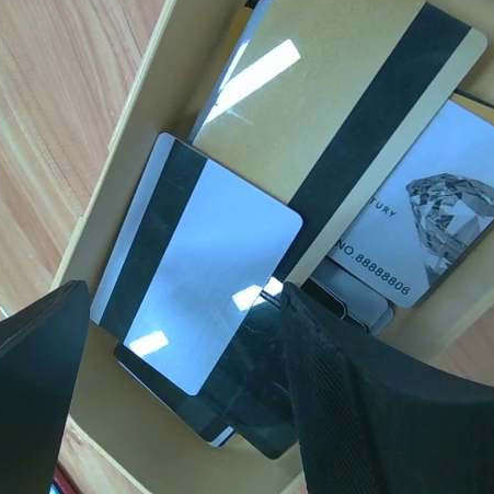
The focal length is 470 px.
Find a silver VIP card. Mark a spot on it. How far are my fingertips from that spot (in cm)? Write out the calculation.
Where the fingertips would meet: pixel (179, 290), depth ≈ 14.9 cm
Silver VIP card: pixel (464, 170), depth ≈ 12.2 cm
Ahead = object depth - fingertip depth = 12.2 - 14.9 = -2.7 cm
Right of the fingertips ≈ 7.5 cm
Down from the fingertips ≈ -3.5 cm
Total distance = sqrt(ahead^2 + right^2 + down^2) = sqrt((-2.7)^2 + 7.5^2 + (-3.5)^2) = 8.7 cm
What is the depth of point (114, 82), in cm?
17.9
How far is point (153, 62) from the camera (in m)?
0.123
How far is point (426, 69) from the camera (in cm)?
11.9
